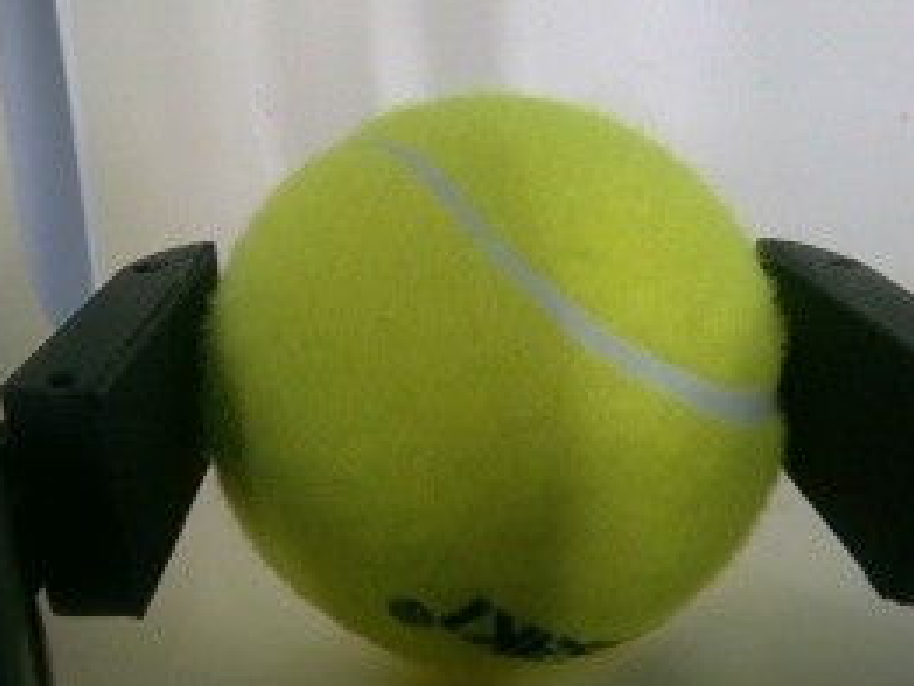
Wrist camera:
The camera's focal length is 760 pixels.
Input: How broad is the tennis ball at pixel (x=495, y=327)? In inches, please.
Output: 2.6 inches.
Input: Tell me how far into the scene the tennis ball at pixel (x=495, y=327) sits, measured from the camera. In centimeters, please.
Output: 7.7 centimeters.
